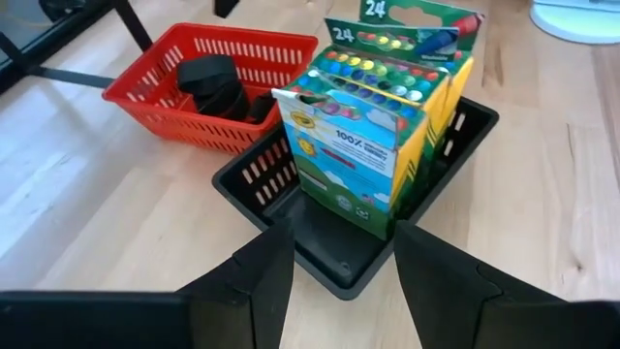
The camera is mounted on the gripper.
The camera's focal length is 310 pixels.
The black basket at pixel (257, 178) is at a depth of 22 cm.
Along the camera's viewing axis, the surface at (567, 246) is 21 cm out.
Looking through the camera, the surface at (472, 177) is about 24 cm away.
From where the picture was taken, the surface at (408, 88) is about 15 cm away.
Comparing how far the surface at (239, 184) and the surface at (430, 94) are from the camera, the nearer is the surface at (430, 94).
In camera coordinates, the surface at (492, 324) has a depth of 6 cm.
